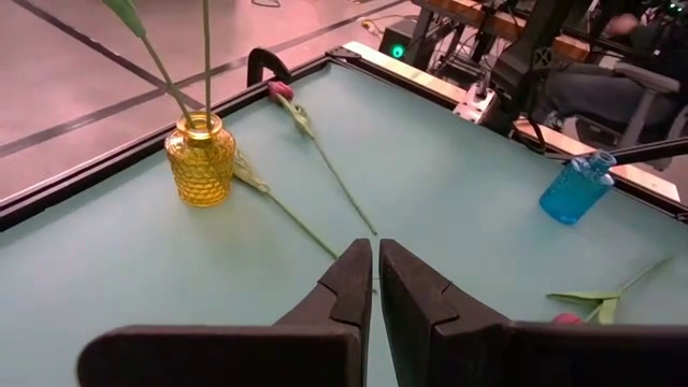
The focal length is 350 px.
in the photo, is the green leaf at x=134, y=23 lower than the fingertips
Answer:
No.
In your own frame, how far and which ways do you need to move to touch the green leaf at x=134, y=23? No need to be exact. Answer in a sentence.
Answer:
In gripper coordinates, the offset from the fingertips to the green leaf at x=134, y=23 is 192mm to the left, 94mm up and 231mm forward.
